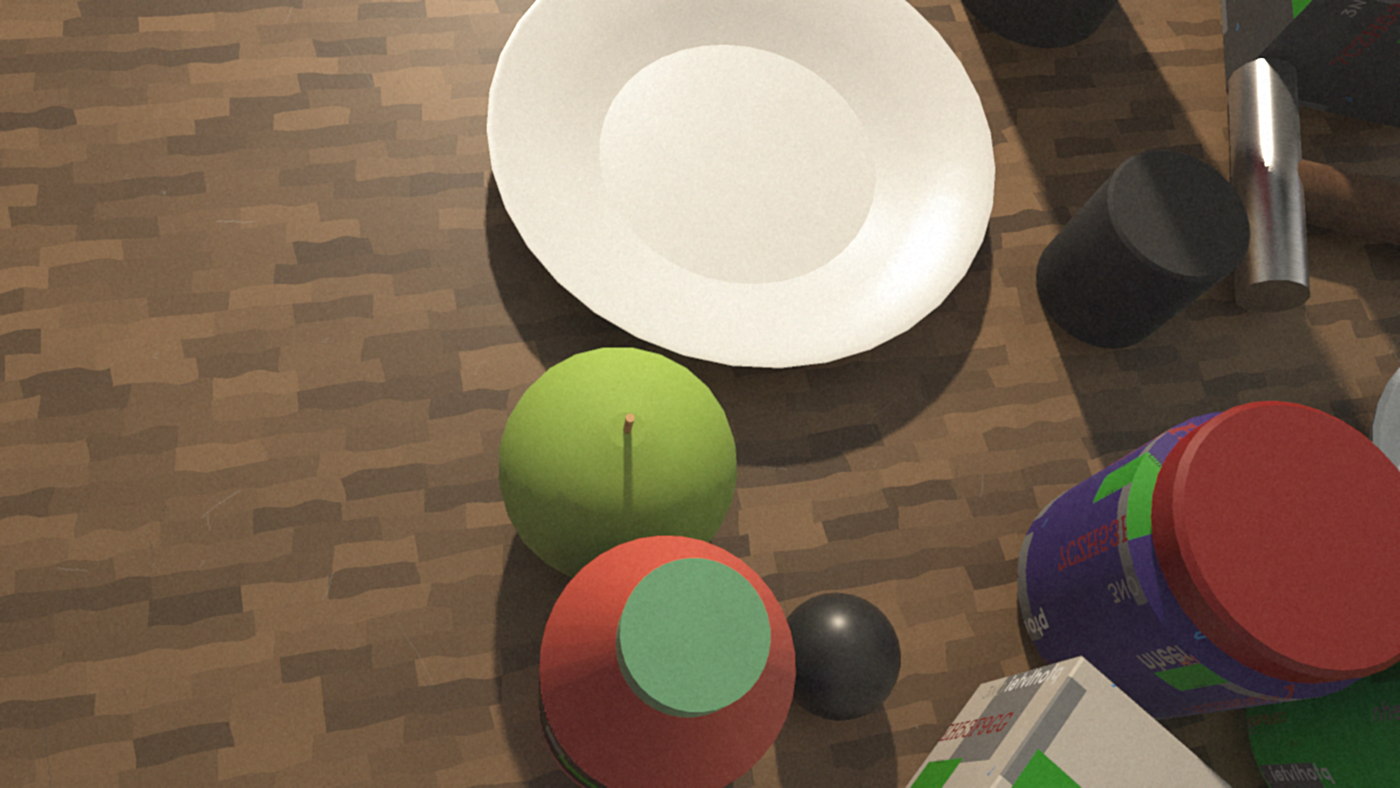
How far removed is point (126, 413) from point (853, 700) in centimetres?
25.6

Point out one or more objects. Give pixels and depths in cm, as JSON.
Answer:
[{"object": "plate", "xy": [743, 169], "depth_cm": 41.7}, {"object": "jar", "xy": [1224, 563], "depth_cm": 27.8}]

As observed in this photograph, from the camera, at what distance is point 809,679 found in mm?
319

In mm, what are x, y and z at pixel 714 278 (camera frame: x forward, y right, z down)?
(397, 5, -44)

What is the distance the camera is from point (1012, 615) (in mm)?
370

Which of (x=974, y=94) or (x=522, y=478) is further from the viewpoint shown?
(x=974, y=94)

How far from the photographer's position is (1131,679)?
322 millimetres

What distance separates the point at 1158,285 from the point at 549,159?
0.23 m

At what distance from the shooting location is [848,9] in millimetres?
439

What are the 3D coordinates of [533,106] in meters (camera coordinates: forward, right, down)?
(0.399, -0.063, -0.110)

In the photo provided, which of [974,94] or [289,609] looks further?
[974,94]

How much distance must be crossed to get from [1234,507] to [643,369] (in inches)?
6.66

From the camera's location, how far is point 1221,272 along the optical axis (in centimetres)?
36.3

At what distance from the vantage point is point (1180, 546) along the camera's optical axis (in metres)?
0.28

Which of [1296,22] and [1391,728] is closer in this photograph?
[1391,728]

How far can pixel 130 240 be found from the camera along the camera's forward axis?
37.3cm

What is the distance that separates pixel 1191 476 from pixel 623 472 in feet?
0.51

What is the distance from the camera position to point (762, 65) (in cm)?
43.7
